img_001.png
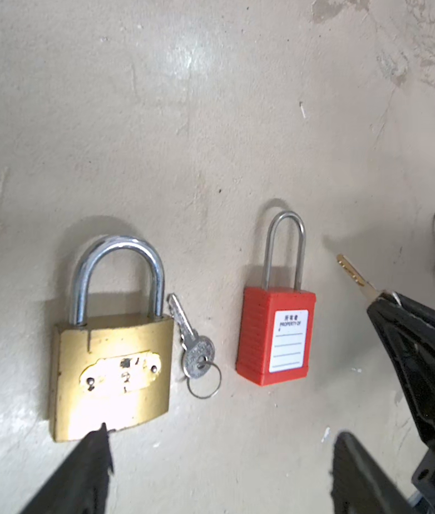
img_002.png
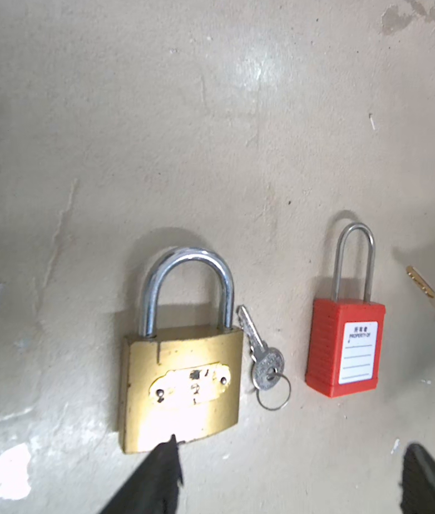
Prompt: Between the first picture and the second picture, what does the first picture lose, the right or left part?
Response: Left

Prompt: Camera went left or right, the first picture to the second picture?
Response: Left

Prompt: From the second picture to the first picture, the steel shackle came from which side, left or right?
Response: Right

